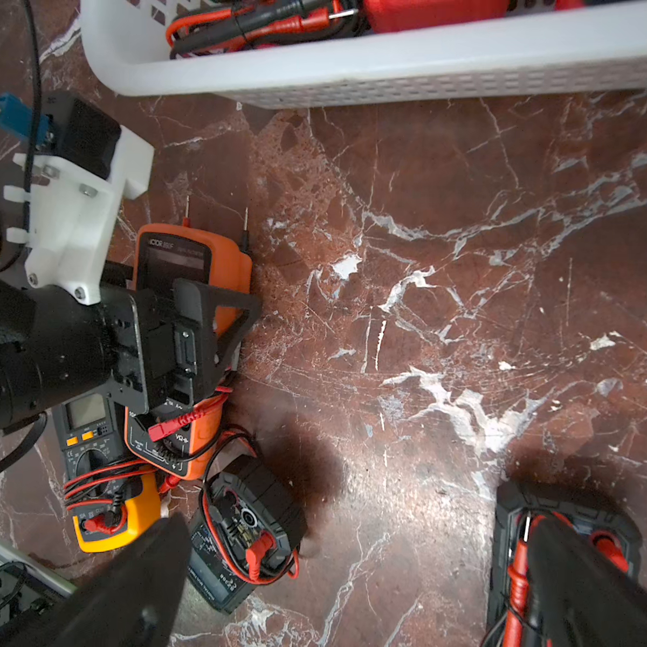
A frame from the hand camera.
Operator: Sideways move to line up with the multimeter located at (111, 493), please. (Unit: mm) Tell me briefly.
Robot: 199 mm left or so.
Operator: From the fingertips, how far forward (along the gripper axis) is the multimeter located at (111, 493) in mm? Tell me briefly.
Robot: Approximately 143 mm.
